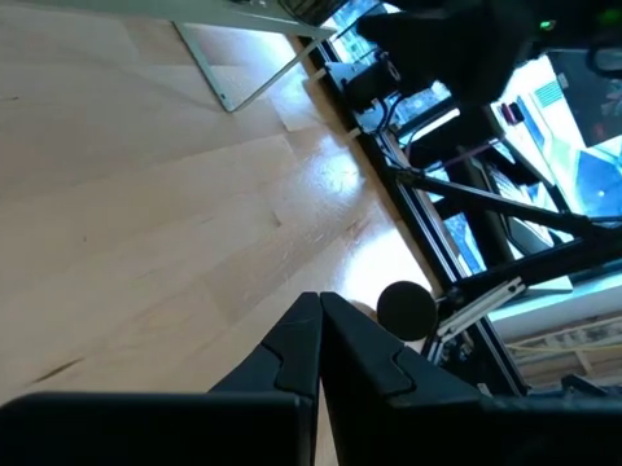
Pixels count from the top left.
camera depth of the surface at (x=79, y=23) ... 328 millimetres.
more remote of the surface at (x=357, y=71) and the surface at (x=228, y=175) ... The surface at (x=357, y=71).
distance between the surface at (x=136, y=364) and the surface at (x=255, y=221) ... 184 millimetres.
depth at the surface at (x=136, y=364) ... 252 millimetres.
